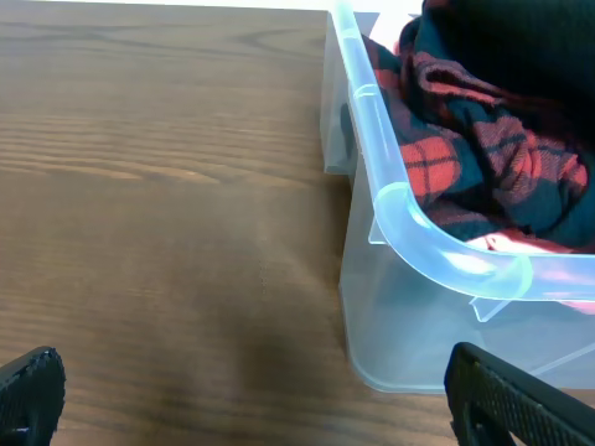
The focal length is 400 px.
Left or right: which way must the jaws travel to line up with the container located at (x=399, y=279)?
Right.
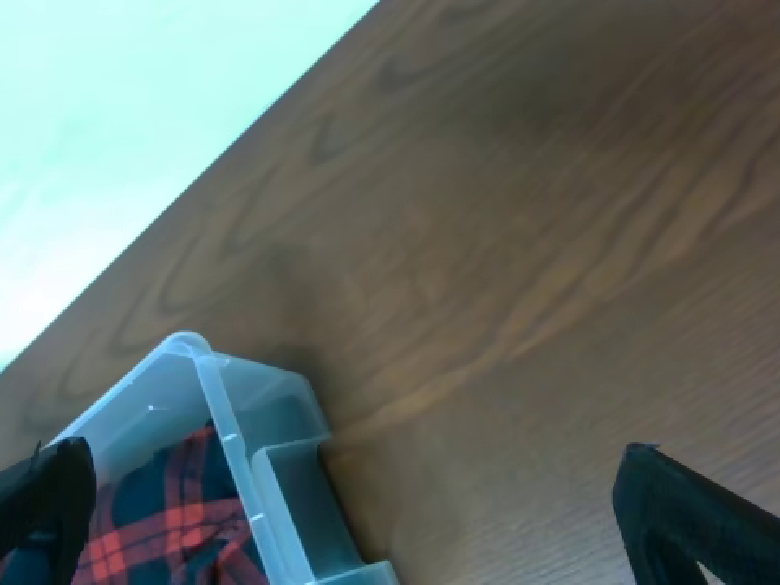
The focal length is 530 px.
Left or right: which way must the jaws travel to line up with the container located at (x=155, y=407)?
Left.
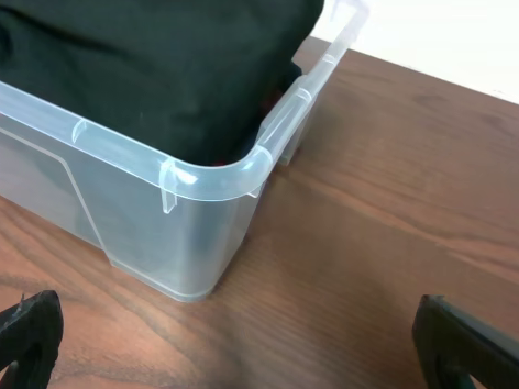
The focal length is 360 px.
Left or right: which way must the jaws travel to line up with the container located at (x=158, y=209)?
Left.
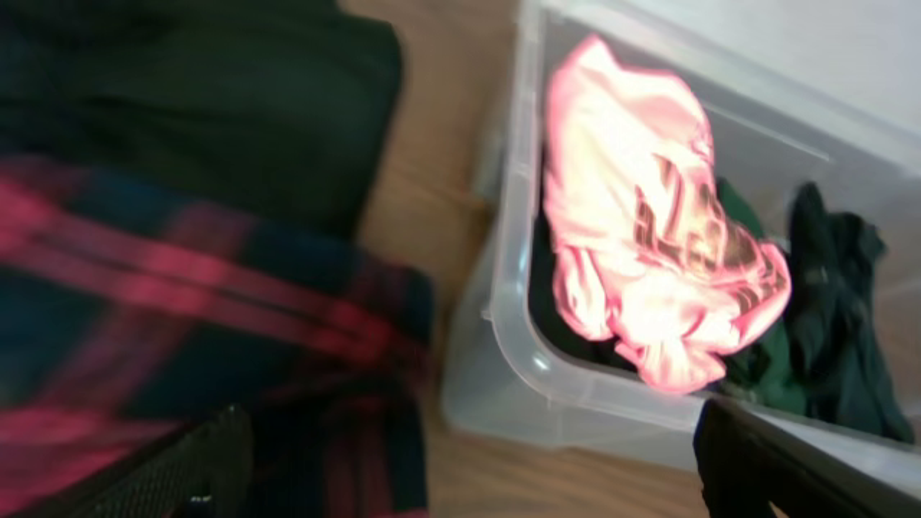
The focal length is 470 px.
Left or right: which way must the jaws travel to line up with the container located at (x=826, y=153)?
Right.
